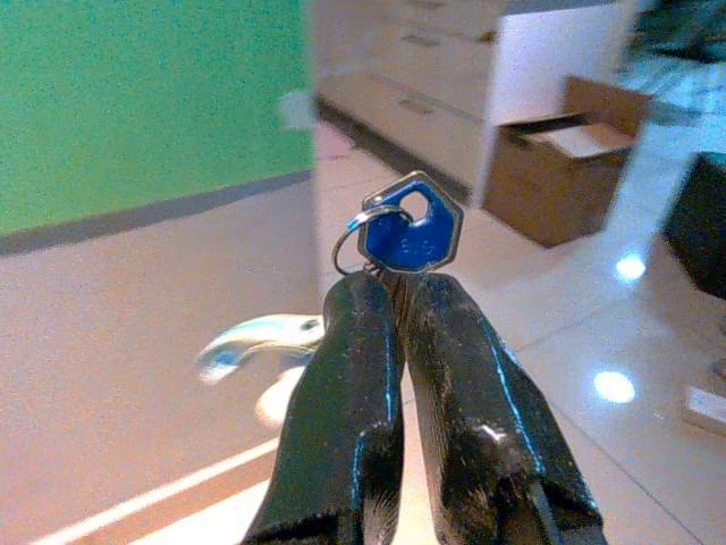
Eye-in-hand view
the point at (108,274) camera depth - 54 cm
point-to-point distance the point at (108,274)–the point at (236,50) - 29 cm
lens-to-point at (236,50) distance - 47 cm
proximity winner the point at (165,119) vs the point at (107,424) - the point at (165,119)
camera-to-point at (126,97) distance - 44 cm
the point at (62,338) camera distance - 56 cm
